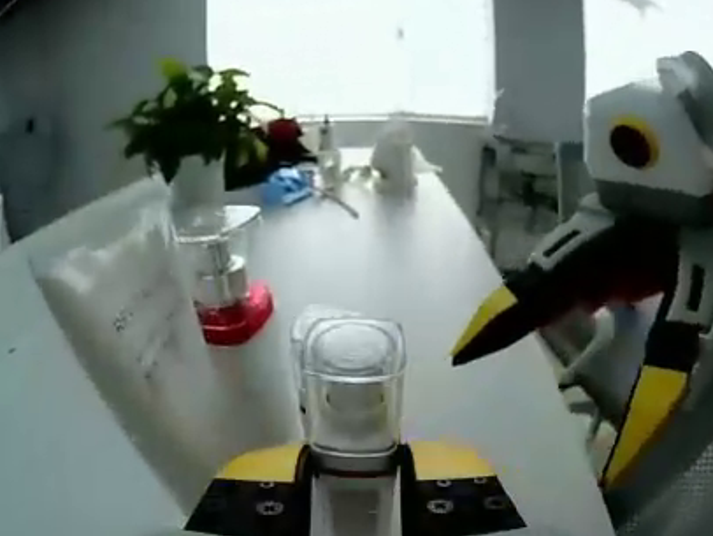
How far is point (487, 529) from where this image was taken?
0.06 meters

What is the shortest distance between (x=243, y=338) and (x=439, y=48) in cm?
229.0

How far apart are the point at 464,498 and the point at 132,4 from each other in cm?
289.3

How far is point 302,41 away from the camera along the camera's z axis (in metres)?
1.93

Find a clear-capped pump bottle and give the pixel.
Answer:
(350, 383)

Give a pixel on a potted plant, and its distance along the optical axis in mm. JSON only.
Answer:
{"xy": [195, 134], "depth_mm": 732}

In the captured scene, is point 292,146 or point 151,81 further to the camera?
point 151,81

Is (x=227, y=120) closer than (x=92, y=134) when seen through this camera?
Yes

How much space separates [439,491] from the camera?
76 mm

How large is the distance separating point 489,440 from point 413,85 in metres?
2.19

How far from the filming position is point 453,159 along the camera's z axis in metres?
2.15

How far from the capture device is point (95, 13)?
5.472 feet

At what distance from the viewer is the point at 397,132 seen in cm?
81.8

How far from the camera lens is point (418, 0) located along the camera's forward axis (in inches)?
70.33

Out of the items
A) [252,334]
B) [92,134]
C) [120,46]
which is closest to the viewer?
[252,334]

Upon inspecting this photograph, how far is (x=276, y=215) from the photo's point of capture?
0.73 metres

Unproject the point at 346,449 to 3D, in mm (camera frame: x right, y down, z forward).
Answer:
(-3, 54, 101)

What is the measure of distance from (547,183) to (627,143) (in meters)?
1.96

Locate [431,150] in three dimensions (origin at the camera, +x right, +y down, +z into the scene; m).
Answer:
(0.454, -0.713, 2.148)
